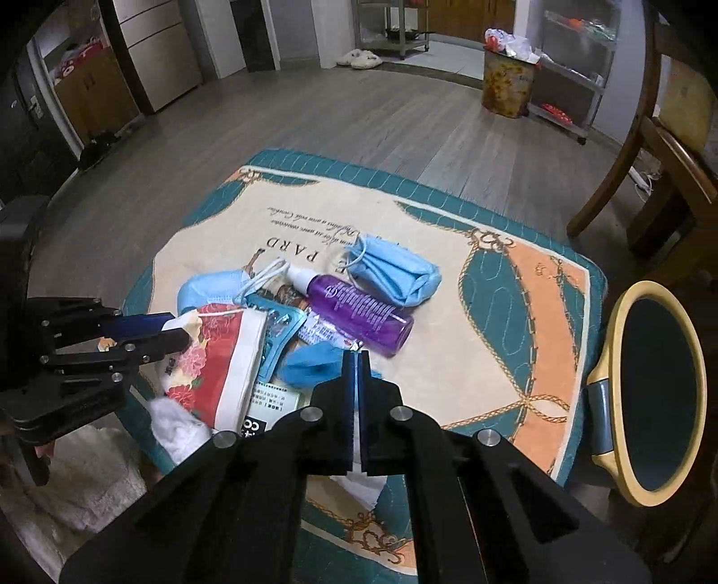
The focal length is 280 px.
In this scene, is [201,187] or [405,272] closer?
[405,272]

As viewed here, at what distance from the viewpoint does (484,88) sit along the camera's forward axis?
33.28 inches

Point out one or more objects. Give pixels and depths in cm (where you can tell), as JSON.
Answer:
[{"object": "yellow-rimmed bin", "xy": [658, 395]}, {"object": "thin white tissue", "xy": [361, 488], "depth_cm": 15.6}]

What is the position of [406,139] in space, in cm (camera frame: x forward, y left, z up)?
(76.8, -16.0, 49.3)

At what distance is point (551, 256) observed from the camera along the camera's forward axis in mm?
243

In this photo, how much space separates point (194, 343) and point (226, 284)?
7.5 cm

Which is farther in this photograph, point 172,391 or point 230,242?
point 230,242

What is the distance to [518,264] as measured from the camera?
9.65 inches

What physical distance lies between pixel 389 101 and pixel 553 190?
29.27 inches

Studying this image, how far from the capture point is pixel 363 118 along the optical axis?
0.862m

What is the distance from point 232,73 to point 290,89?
1282 millimetres

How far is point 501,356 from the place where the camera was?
206 mm

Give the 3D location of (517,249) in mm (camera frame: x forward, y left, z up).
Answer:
(254, -171, 48)

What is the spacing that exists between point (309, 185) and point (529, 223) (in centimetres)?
55.2

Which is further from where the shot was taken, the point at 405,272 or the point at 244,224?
the point at 244,224

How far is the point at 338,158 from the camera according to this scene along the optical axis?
729 mm

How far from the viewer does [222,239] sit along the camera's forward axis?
0.958ft

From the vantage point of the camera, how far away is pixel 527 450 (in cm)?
16.2
